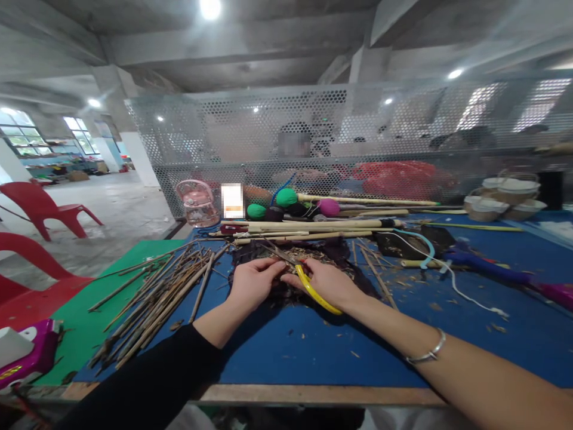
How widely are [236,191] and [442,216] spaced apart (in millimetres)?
718

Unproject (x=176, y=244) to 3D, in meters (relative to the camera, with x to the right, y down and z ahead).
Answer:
(-0.334, 0.121, 0.520)

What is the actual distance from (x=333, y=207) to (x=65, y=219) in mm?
3007

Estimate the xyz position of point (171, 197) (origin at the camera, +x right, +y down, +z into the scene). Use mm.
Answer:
(-437, -90, 649)

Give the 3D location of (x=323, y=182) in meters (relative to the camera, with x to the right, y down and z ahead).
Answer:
(0.185, -0.226, 1.011)

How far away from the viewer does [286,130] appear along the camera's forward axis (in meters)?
1.140

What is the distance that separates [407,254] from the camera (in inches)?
19.25

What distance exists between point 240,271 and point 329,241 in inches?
10.08

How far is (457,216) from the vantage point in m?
0.732

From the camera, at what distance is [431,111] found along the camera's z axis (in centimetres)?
547.4

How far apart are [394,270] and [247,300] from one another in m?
0.334

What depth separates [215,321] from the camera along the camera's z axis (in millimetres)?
230

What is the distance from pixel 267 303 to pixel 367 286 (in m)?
0.196

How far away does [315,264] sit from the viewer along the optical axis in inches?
13.37

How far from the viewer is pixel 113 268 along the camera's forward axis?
1.404 ft

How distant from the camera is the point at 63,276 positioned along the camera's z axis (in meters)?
0.810

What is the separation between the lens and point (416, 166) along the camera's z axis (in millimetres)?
821

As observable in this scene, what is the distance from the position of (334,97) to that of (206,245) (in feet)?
14.453
